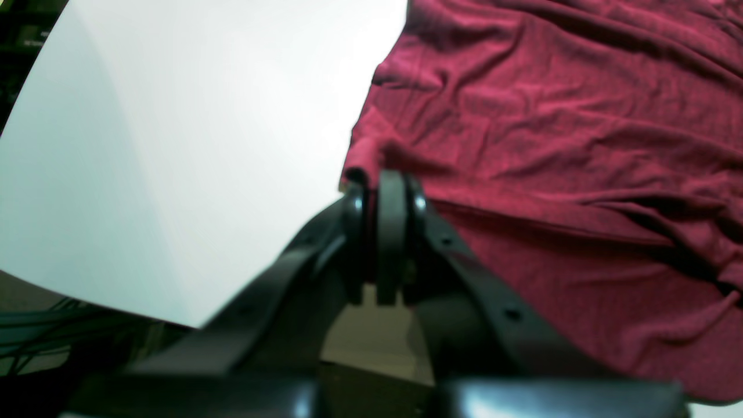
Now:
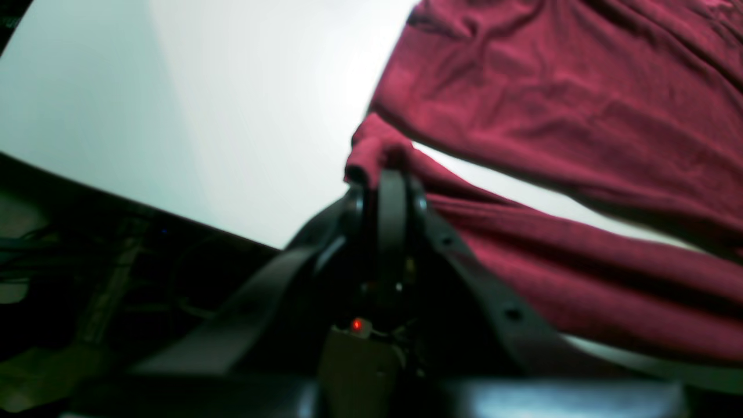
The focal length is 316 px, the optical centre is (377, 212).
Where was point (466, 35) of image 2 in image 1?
[437, 84]
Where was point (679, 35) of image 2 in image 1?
[682, 40]
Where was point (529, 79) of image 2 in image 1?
[512, 117]
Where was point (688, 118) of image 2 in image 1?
[707, 130]
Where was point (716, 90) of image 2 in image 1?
[737, 93]
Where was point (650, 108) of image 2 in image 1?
[658, 126]
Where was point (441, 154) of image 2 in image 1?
hidden
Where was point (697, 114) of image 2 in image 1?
[717, 124]
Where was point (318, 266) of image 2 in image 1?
on the gripper
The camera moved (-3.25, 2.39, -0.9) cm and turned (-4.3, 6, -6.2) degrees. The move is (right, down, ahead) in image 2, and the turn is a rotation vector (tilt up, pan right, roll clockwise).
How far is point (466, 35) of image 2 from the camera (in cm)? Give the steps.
Match in image 1: (437, 84)
Lens distortion: small
With the camera's turn undone = (437, 84) rotated by (4.3, -6, 6.2) degrees = (420, 64)
Disparity in x = 420 - 466 = -46 px
Pixels from centre = 420 - 377 = 43 px
Depth = (focal length · move right - pixels from centre · move ahead) / disparity = (316 · (-3.25) - 43 · (-0.9)) / (-46) = (-1027 - (-38.7)) / (-46) = -988.3 / (-46) = 21.5 cm
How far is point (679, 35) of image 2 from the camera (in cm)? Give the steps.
Match in image 1: (682, 40)
Lens distortion: small
With the camera's turn undone = (682, 40) rotated by (4.3, -6, 6.2) degrees = (650, 57)
Disparity in x = 650 - 679 = -29 px
Pixels from centre = 650 - 377 = 273 px
Depth = (focal length · move right - pixels from centre · move ahead) / disparity = (316 · (-3.25) - 273 · (-0.9)) / (-29) = (-1027 - (-245.7)) / (-29) = -781.3 / (-29) = 26.9 cm
